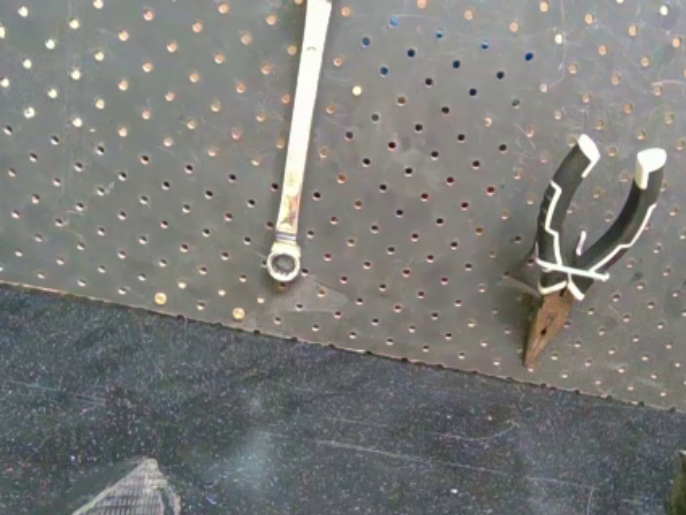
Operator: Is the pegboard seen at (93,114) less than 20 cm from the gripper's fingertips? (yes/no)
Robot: No
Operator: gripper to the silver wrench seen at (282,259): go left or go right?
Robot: Left
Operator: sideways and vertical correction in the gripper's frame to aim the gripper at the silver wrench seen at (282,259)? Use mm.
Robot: Left: 95 mm / down: 60 mm
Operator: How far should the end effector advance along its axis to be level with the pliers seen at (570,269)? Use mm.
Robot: Approximately 217 mm
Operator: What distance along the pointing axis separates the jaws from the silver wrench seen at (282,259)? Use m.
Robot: Approximately 0.242 m
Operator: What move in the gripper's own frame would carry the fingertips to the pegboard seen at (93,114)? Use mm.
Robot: Left: 198 mm / up: 32 mm / forward: 237 mm
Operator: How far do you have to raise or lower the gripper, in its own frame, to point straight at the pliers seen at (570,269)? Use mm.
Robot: Down: 51 mm
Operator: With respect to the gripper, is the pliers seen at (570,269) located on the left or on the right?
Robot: Right
